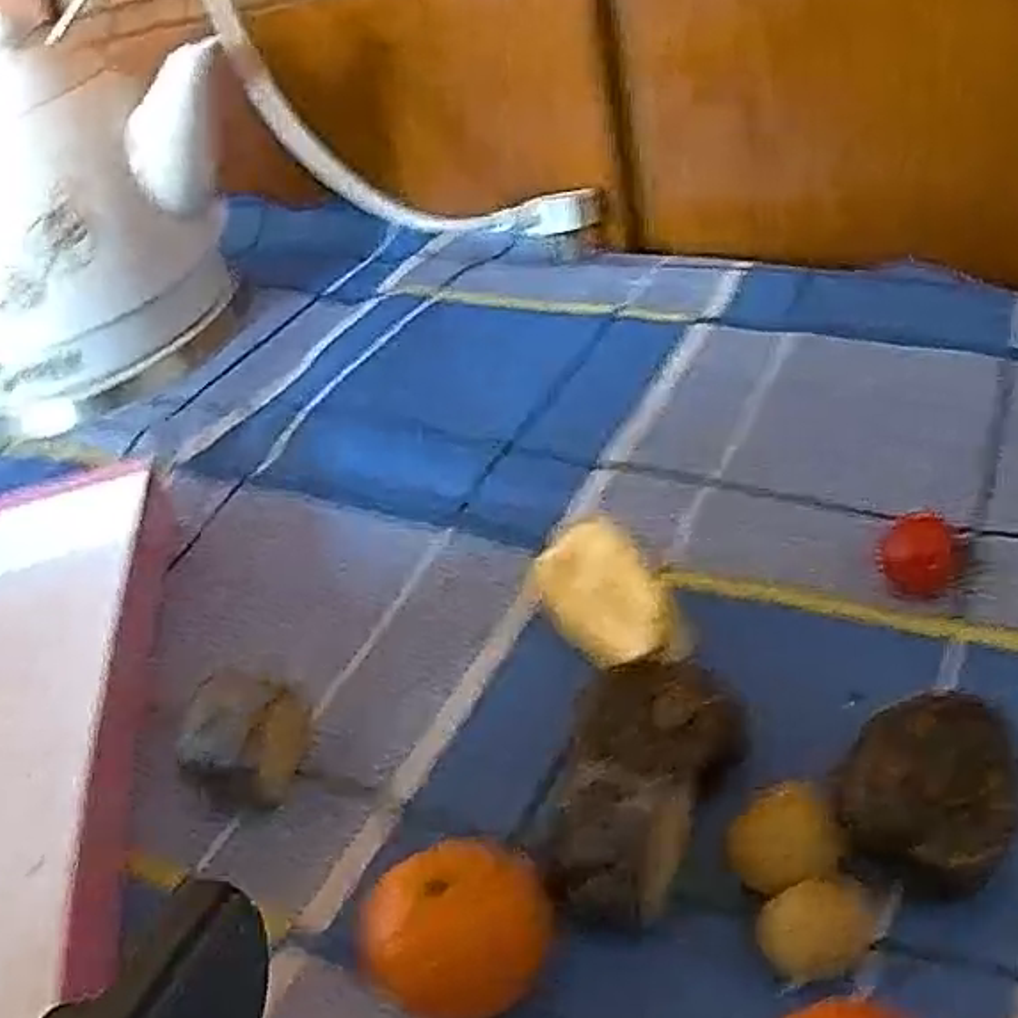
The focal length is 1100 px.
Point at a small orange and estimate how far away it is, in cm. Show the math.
Pixel: (452, 930)
Endpoints: (373, 887), (539, 970)
Size in pixels = sqrt((539 - 373)**2 + (970 - 887)**2) = 186 px
Actual size ~ 4.1 cm
Depth = focal length * actual size / size in pixels = 1100 * 4.1 / 186 = 24.2 cm
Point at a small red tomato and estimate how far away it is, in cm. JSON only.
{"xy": [915, 551], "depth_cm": 32.3}
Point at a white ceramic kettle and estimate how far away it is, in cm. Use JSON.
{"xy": [66, 263], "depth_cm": 42.0}
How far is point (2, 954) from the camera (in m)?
0.246
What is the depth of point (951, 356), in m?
0.423
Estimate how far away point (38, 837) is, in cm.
27.6
